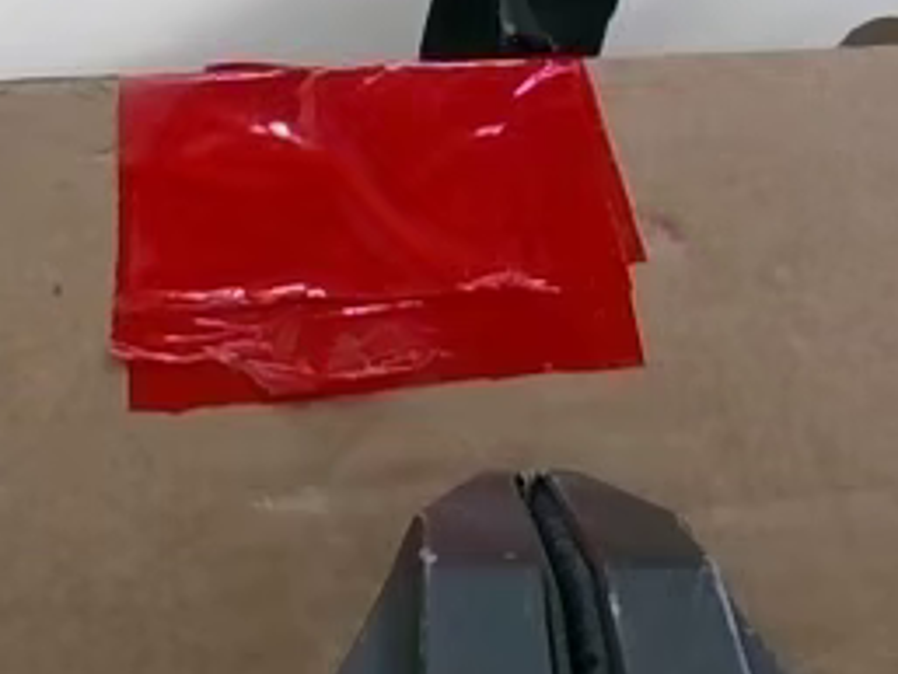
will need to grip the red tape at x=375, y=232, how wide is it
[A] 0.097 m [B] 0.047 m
B
